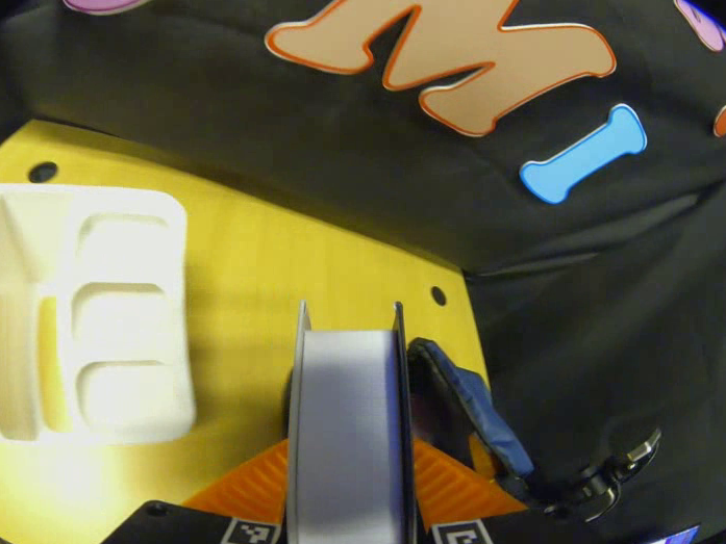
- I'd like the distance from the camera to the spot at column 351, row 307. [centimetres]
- approx. 59.9 cm
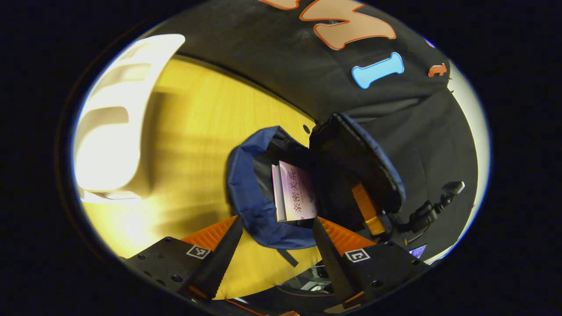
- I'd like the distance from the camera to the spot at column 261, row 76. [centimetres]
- approx. 41.1 cm
